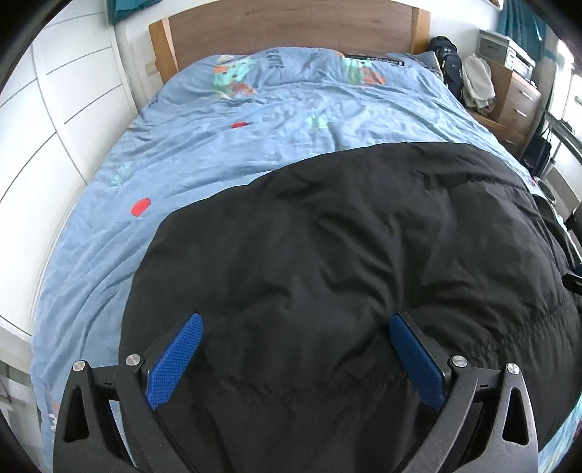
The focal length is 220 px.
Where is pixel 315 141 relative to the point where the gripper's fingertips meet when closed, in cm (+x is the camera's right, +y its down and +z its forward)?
(4.3, -25.0, 28.6)

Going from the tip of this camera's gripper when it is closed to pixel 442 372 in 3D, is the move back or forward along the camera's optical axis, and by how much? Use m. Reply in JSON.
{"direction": "back", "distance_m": 0.076}

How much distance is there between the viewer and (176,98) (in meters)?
0.655

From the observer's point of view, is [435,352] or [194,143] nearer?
[435,352]

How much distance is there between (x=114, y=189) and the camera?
390 mm

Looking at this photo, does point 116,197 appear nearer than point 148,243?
No

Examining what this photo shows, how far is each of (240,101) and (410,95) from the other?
2.099ft

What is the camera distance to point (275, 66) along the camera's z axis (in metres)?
0.671

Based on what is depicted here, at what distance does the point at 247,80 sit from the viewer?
66.1 cm

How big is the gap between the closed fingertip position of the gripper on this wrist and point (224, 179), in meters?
0.296

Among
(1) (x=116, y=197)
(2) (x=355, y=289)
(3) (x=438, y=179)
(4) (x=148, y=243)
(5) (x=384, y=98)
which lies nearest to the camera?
(2) (x=355, y=289)

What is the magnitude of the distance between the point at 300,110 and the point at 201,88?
0.478 meters

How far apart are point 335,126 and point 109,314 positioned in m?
0.564

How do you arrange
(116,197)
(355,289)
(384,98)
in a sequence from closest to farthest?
(355,289) → (116,197) → (384,98)

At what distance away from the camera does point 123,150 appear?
1.654 ft

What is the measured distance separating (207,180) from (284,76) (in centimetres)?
63.4

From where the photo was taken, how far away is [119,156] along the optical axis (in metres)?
0.487

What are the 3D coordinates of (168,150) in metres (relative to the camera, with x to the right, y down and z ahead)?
(-0.304, -0.234, 0.442)

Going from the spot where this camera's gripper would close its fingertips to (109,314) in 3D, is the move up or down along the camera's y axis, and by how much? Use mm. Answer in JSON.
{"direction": "down", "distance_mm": 62}

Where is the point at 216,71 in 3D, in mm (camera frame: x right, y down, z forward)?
(-324, -730, 668)

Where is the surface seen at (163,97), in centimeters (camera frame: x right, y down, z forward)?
(-54.6, -62.6, 65.7)

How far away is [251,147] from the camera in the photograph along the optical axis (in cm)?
40.9

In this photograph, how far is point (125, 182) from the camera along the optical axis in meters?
0.397

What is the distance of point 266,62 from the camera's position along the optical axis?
2.232 ft

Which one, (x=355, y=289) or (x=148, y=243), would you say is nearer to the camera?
(x=355, y=289)

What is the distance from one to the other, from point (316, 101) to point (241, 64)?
450 mm

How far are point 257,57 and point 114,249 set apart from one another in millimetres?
942
